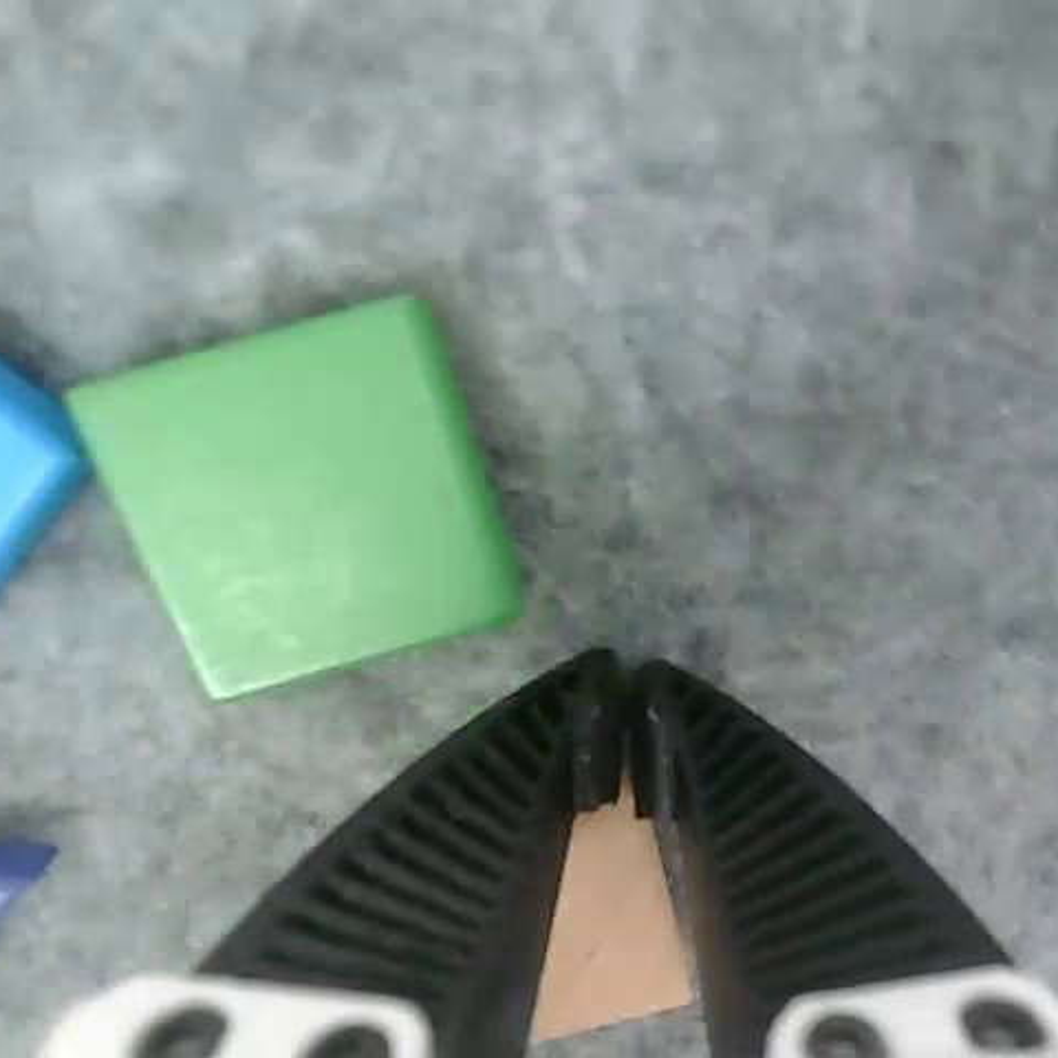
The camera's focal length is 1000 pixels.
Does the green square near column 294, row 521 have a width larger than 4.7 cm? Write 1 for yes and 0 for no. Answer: 0
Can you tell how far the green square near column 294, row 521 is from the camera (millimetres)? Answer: 105 mm.
